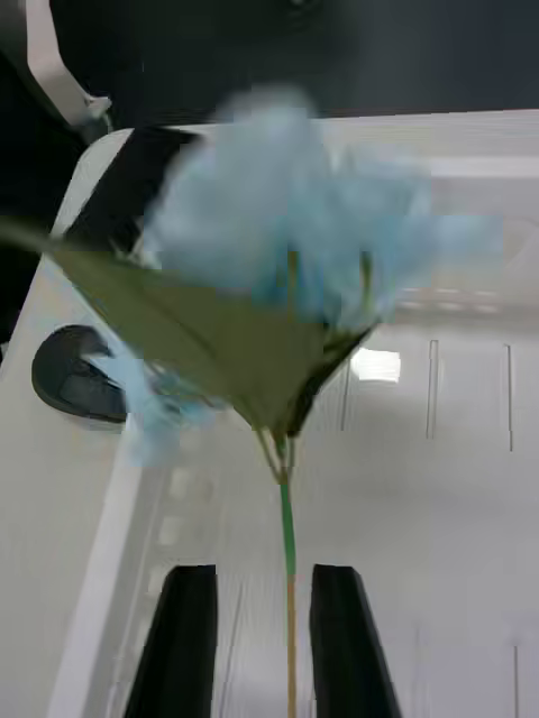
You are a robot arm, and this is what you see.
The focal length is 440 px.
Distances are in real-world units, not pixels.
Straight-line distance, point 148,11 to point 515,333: two thousand one hundred thirty-seven millimetres.
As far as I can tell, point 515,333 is three hundred five millimetres from the camera.
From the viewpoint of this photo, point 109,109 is eight hundred thirty-two millimetres away.
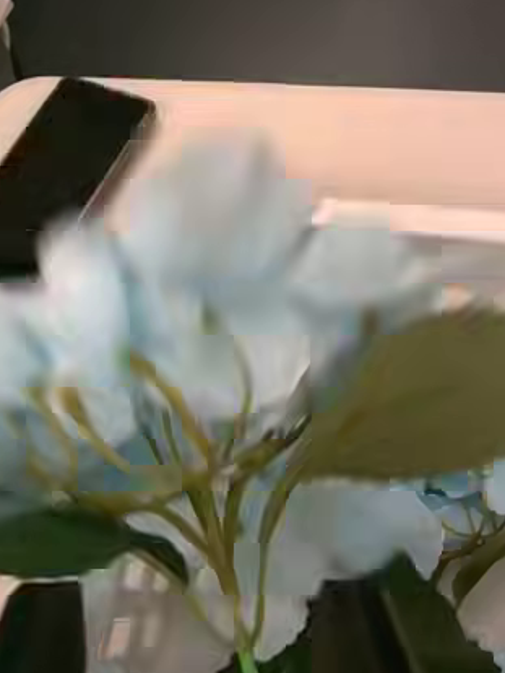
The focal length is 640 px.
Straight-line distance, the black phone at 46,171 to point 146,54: one thousand one hundred sixty millimetres.
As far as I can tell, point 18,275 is three hundred eighty-eight millimetres from the camera.
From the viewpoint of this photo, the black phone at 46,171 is four hundred fourteen millimetres away.
